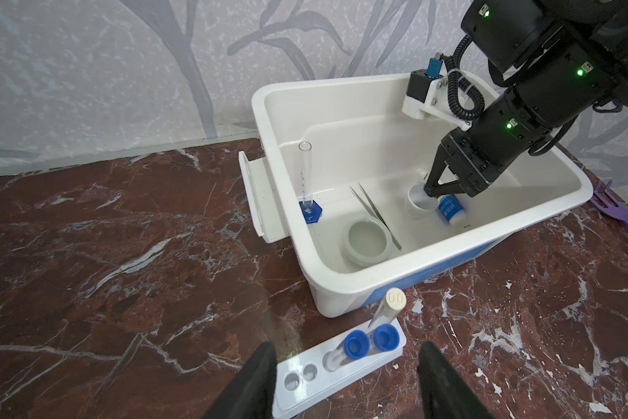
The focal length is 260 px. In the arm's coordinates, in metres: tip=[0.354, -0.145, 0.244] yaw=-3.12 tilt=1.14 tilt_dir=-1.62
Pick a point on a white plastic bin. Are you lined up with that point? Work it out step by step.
White plastic bin: at (373, 148)
Spot straight below the gripper: (314, 404)
Gap right in the picture ≈ 0.069 m
Gap up in the picture ≈ 0.310 m
Picture right, in the arm's axes = (cos(yaw), sin(yaw)) = (cos(-3.12), sin(-3.12)) = (-1.000, -0.022)
Picture up, in the arm's axes = (-sin(yaw), cos(yaw)) = (0.022, -1.000)
Move = gap right × picture right + gap up × picture up = 0.069 × (-1.000, -0.022) + 0.310 × (0.022, -1.000) = (-0.062, -0.312) m
Target = tip + move = (0.354, -0.145) + (-0.062, -0.312) = (0.292, -0.457) m
Distance to move = √((-0.062)² + (-0.312)²) = 0.318 m
Lined up (within 0.02 m)? 0.318 ≥ 0.02, so no
